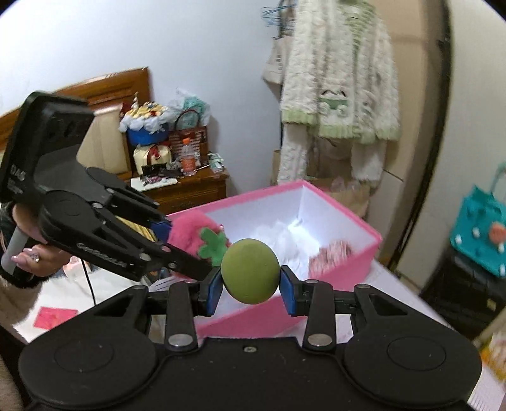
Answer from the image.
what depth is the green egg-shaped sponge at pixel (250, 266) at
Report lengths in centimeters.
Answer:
Approx. 12.9 cm.
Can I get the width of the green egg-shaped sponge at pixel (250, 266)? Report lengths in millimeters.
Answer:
Approx. 33 mm.
